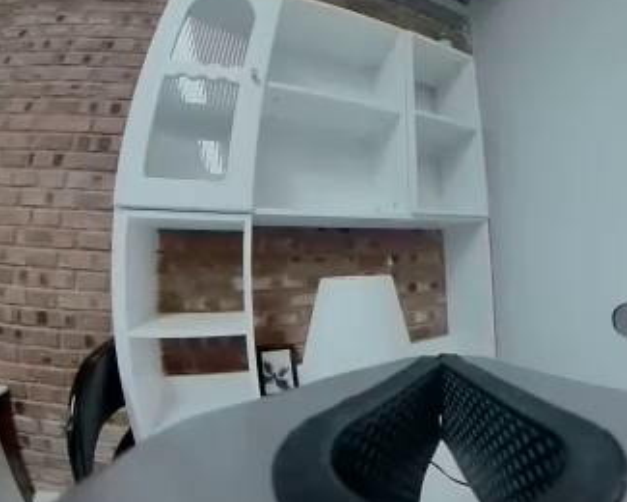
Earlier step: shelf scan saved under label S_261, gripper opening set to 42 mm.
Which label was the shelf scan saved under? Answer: S_261
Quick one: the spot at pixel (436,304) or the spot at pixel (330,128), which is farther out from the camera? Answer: the spot at pixel (436,304)
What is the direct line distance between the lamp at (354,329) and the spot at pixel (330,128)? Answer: 650 mm
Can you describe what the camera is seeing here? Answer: A tall white shelving unit with a glass-paned door stands against a brick wall, with a pale lampshade and a small framed picture in front of it. A plain light-coloured wall or panel is on the right, and part of a black chair shows at the lower left. Dark gripper fingers with a textured surface reach in from the bottom.
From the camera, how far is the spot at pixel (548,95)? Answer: 765 mm
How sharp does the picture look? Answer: It is rather soft and lacking in fine detail, though the main shapes are still easy to make out.
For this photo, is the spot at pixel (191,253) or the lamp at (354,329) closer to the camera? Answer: the lamp at (354,329)
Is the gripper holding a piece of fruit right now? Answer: No, there is no fruit in the gripper.
